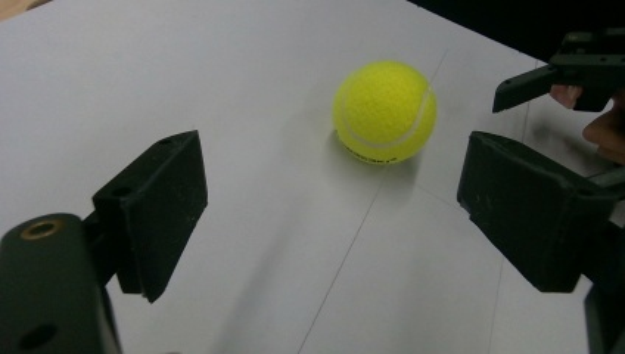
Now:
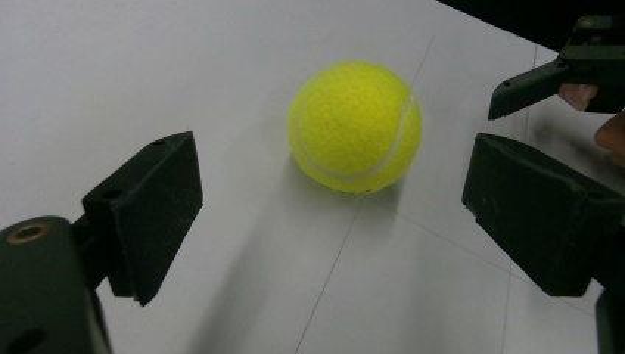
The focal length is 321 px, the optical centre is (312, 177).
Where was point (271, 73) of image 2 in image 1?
[313, 72]
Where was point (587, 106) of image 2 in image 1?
[575, 105]
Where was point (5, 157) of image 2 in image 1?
[118, 124]
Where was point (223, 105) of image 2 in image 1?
[276, 95]
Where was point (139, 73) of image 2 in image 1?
[210, 67]
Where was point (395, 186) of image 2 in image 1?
[415, 161]
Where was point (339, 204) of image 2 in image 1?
[369, 174]
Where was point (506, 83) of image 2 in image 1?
[507, 81]
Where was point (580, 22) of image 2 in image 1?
[567, 37]
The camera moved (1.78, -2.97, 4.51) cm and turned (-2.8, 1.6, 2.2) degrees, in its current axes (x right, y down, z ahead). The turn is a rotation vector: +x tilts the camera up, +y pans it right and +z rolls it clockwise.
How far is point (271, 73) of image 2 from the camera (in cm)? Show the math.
Match in image 1: (313, 72)
Lens distortion: small
With the camera's turn undone = (313, 72) rotated by (2.8, -1.6, -2.2) degrees = (300, 54)
Disparity in x = 300 - 271 = 29 px
Pixels from centre = 300 - 312 = -12 px
Depth = (focal length * move right - pixels from centre * move ahead) / disparity = (321 * 1.78 - (-12) * 4.51) / 29 = (571.38 - (-54.12)) / 29 = 625.5 / 29 = 21.6 cm
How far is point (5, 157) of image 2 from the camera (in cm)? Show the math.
Match in image 1: (118, 124)
Lens distortion: small
With the camera's turn undone = (118, 124) rotated by (2.8, -1.6, -2.2) degrees = (101, 115)
Disparity in x = 101 - 5 = 96 px
Pixels from centre = 101 - 312 = -211 px
Depth = (focal length * move right - pixels from centre * move ahead) / disparity = (321 * 1.78 - (-211) * 4.51) / 96 = (571.38 - (-951.61)) / 96 = 1522.99 / 96 = 15.9 cm
